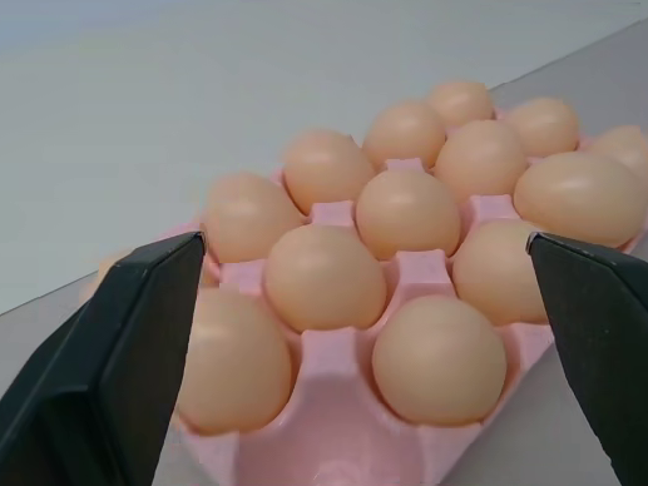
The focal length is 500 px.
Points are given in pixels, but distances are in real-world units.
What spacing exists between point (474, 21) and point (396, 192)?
387mm

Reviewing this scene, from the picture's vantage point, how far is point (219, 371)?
0.14 metres

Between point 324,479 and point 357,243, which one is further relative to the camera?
point 357,243

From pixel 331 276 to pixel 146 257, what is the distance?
0.279 ft

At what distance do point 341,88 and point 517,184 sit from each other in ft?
0.70

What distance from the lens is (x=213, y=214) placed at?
19.7 cm

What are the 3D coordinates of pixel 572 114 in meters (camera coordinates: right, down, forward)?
(0.121, -0.063, 0.237)

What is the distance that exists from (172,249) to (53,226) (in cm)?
21.3

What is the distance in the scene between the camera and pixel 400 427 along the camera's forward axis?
0.14 metres

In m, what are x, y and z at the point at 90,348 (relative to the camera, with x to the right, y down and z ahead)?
(-0.030, 0.014, 0.064)

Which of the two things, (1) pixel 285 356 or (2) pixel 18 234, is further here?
(2) pixel 18 234

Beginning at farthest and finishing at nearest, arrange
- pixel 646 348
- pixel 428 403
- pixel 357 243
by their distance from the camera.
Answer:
pixel 357 243, pixel 428 403, pixel 646 348

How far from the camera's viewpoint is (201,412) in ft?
0.46

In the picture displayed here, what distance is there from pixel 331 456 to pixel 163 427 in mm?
79

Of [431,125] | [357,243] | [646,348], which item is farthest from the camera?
[431,125]

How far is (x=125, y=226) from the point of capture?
0.26 metres

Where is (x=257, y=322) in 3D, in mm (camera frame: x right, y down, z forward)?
(-20, 24, 150)

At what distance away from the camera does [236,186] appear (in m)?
0.20

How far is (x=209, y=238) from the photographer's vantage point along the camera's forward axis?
0.20 m

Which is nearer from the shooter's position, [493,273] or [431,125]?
[493,273]

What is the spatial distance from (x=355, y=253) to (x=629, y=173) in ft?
0.37

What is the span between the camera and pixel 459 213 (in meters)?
0.20

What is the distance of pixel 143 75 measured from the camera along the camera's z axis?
0.42 metres
